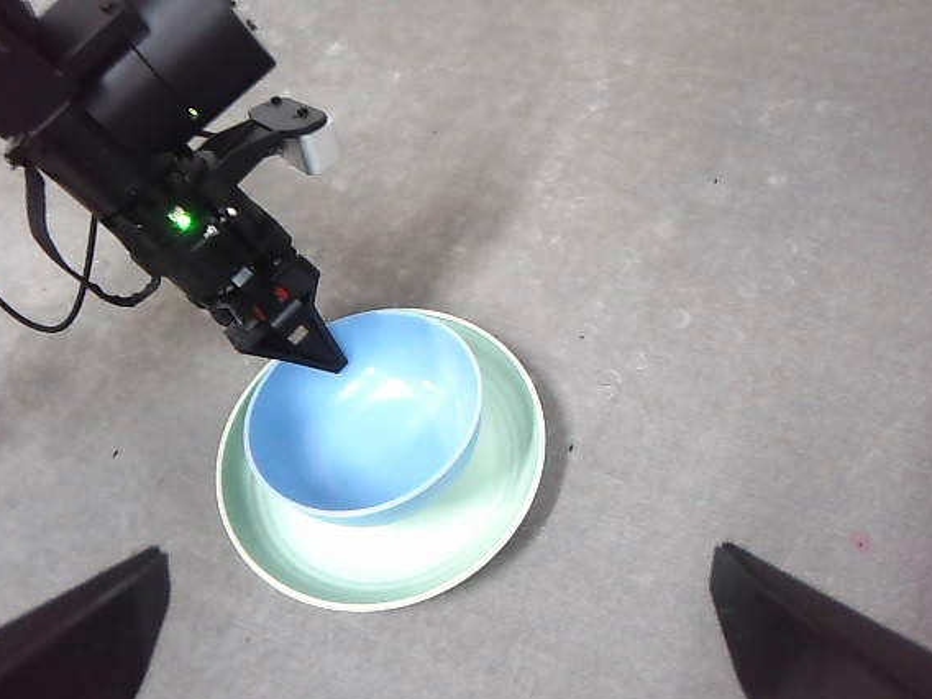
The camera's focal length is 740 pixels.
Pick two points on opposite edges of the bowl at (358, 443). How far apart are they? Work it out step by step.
Actual size ≈ 13.6 cm
Opposite edges: (268, 486), (470, 351)
Apparent size = √((470 − 268)² + (486 − 351)²) = 243 px
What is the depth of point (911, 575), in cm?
37.9
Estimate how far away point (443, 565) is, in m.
0.418
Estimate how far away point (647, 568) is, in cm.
40.1
